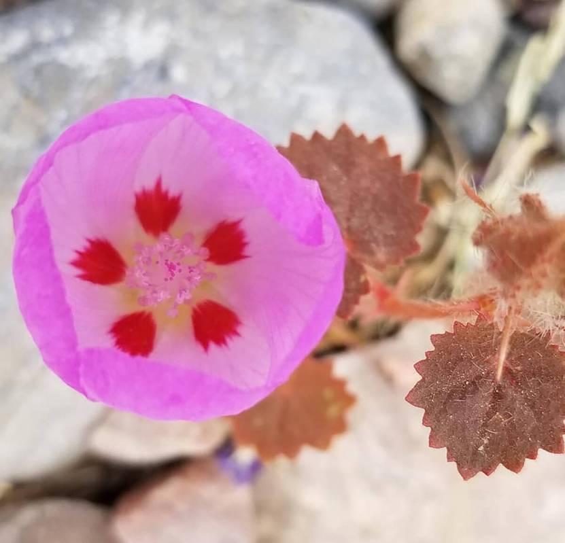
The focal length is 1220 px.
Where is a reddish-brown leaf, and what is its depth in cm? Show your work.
Location: (362, 200)
Endpoints: (334, 136), (391, 264)
Span in pixels = sqrt((391 - 334)^2 + (264 - 136)^2) = 140 px
True span ≈ 1.2 cm
Depth = focal length * true span / span in pixels = 1220 * 1.2 / 140 = 10.5 cm
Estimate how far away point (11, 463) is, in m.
0.135
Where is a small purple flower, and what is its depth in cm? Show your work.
Location: (173, 259)
Endpoints: (32, 172), (312, 346)
Span in pixels = sqrt((312 - 32)^2 + (346 - 172)^2) = 330 px
True span ≈ 2.6 cm
Depth = focal length * true span / span in pixels = 1220 * 2.6 / 330 = 9.6 cm
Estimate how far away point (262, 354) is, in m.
0.097
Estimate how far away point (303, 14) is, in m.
0.144
